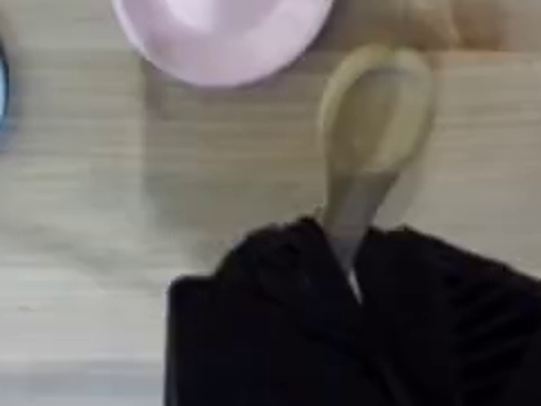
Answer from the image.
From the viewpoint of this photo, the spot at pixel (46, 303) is 336 mm away.
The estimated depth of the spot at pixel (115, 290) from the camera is 337 mm.
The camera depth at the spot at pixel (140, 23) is 284 mm.
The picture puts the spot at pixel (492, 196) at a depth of 342 mm.
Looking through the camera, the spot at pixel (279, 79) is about 310 mm away.
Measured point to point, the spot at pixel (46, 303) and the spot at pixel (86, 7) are 126 mm apart.
